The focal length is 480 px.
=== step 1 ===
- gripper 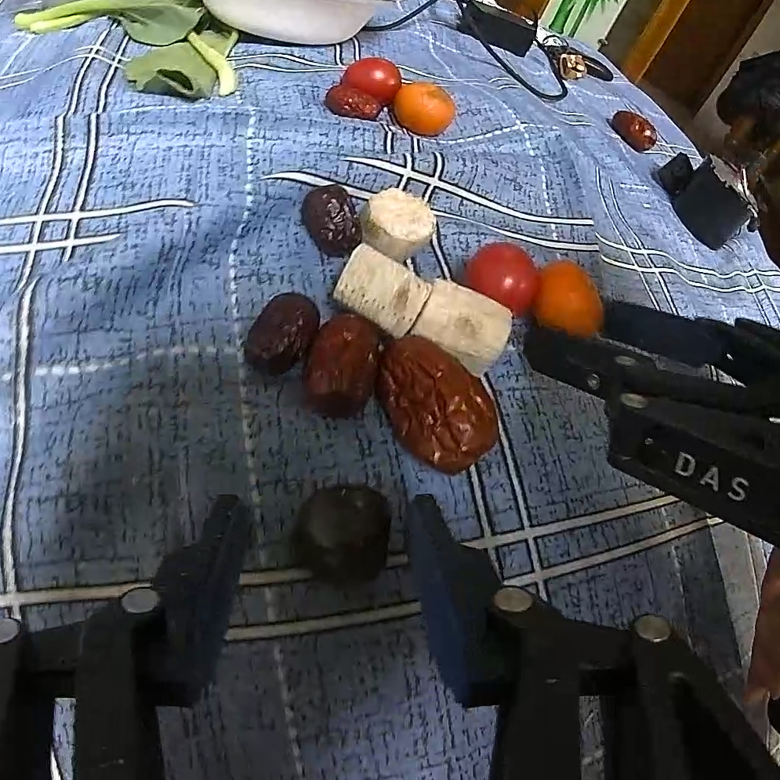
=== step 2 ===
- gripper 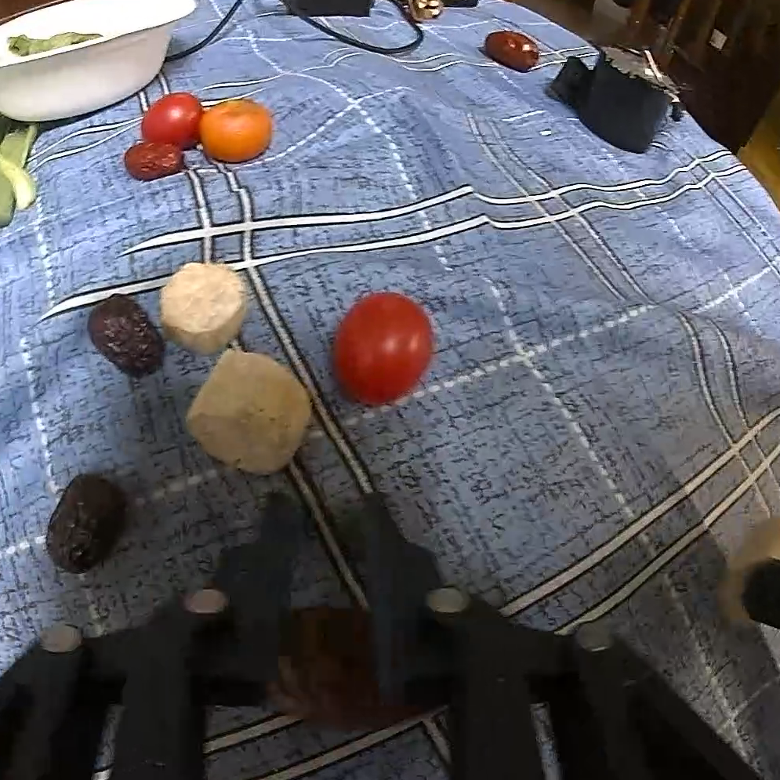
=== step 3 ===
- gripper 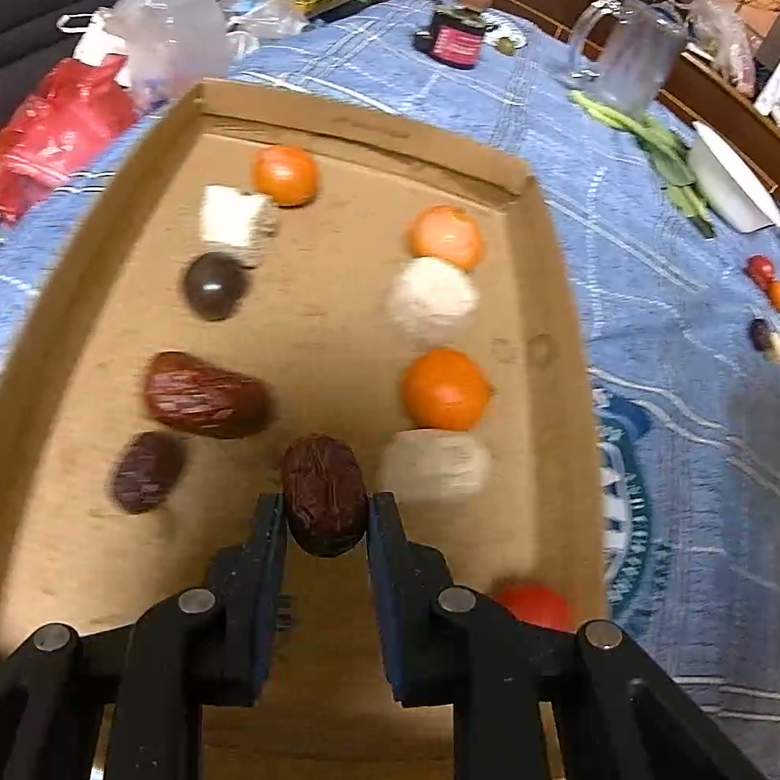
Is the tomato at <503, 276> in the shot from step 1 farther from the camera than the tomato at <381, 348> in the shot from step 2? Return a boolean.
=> True
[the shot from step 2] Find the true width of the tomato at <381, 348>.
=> 0.029m
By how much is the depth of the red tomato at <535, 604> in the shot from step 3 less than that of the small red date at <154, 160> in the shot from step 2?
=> 0.048m
